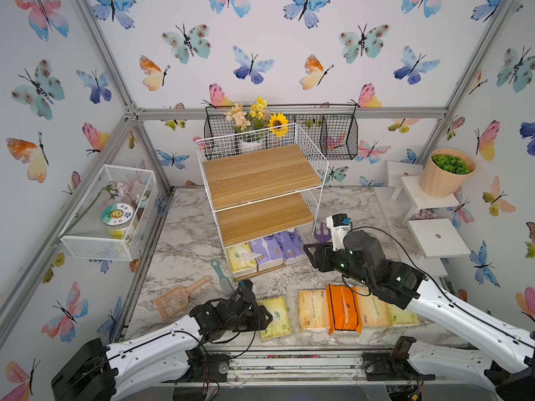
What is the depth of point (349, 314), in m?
0.78
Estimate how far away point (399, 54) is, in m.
0.82
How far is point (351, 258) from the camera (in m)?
0.54
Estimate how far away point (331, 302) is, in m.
0.81
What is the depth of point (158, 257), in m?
1.00
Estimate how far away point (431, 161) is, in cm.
82.1
